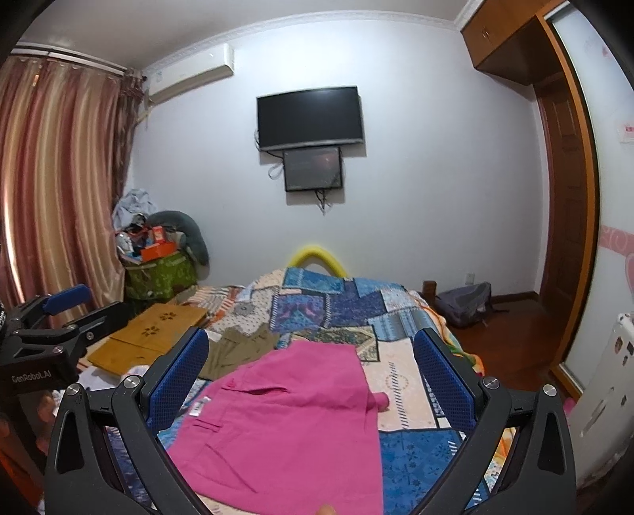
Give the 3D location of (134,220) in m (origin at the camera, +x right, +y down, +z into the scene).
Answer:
(-1.517, -0.362, 1.698)

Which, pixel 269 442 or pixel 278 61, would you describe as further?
pixel 278 61

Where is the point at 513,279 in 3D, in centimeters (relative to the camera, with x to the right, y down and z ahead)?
(183.7, 15.1, 163.9)

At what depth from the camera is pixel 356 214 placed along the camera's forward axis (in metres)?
1.681

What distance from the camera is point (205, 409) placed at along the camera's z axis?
33.5 centimetres

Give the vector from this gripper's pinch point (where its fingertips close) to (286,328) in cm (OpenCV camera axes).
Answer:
(-8.0, 18.5, 67.3)

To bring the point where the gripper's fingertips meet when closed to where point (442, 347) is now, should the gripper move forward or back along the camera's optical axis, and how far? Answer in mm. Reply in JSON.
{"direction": "back", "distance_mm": 36}

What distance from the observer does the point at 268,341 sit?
0.659 m

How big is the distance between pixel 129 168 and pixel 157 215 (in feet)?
2.526

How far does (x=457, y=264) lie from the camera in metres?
1.681

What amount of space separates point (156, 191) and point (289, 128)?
1301mm

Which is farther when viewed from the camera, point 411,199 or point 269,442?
point 411,199

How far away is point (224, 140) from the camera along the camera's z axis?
1646mm

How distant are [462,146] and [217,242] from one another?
2.065 meters

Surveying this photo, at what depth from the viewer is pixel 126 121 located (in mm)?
1506

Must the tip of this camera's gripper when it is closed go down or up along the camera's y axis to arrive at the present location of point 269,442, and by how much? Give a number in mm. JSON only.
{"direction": "down", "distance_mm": 228}

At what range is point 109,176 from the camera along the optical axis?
1.472 meters

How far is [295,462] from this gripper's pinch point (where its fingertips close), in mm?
270

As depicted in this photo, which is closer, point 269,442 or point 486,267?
point 269,442

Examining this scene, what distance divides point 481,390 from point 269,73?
2077mm

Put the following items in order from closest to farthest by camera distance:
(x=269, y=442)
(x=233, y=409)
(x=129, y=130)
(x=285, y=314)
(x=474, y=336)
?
(x=269, y=442)
(x=233, y=409)
(x=285, y=314)
(x=474, y=336)
(x=129, y=130)

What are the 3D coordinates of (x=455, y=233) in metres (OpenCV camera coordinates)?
(1.107, -0.222, 1.618)

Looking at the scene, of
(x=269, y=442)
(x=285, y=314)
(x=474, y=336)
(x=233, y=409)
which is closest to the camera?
(x=269, y=442)

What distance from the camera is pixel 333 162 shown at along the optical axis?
153.3 centimetres

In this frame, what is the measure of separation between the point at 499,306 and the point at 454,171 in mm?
1224

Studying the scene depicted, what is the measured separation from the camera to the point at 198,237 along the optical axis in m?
1.766

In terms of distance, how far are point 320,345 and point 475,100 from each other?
2.102 metres
